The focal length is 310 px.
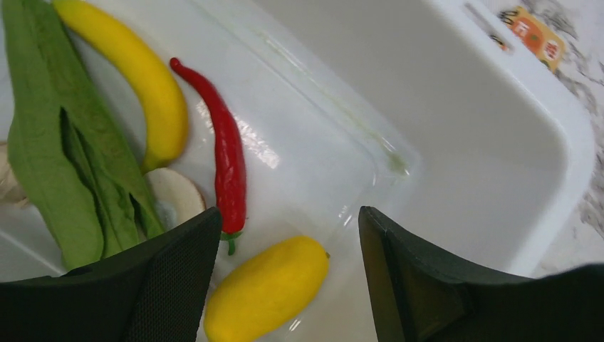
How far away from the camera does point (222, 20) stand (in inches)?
11.16

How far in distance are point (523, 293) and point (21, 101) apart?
11.52 inches

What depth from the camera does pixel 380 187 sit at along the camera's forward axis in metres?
0.310

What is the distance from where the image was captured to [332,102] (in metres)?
0.301

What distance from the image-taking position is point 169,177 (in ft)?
0.800

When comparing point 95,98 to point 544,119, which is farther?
point 95,98

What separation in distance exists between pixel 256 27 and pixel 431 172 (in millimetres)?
214

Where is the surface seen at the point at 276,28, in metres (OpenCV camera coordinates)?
(-0.027, -0.137, 0.288)

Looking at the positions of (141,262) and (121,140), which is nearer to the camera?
(141,262)

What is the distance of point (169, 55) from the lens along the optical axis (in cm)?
27.6

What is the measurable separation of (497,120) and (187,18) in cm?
26.8

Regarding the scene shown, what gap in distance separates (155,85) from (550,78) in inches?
10.65

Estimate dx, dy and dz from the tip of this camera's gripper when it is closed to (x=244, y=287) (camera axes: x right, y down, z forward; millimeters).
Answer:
(-39, 69, 89)

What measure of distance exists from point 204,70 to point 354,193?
0.598ft

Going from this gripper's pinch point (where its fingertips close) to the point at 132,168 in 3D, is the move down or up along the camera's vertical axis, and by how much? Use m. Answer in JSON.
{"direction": "up", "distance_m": 0.023}

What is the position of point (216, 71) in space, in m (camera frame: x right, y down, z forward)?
(-0.081, -0.095, 0.283)

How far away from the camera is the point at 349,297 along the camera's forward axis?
278mm

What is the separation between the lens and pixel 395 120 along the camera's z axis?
0.968ft

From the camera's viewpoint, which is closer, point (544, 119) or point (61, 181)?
point (544, 119)

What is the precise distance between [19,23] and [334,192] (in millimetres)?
278

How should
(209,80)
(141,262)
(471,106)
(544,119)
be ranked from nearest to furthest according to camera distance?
(141,262), (544,119), (471,106), (209,80)

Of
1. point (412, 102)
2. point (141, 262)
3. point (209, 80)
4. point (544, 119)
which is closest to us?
point (141, 262)

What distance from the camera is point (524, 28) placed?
32.8 cm

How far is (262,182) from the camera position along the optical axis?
288mm

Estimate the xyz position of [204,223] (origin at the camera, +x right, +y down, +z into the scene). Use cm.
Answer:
(-4.0, 1.9, 12.1)

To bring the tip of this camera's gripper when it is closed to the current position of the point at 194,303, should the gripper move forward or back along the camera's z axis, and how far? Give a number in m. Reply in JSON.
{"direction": "back", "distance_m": 0.039}

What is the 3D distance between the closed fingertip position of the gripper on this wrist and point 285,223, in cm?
14.6
